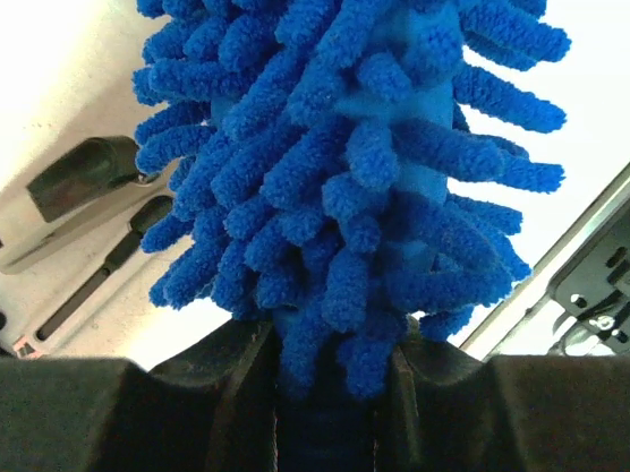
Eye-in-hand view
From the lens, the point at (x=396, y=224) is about 87 mm away.
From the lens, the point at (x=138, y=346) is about 324 mm away.
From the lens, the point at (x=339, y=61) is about 77 mm away.
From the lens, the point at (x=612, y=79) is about 264 mm away.
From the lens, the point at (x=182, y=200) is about 98 mm away.
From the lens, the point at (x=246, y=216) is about 89 mm away.
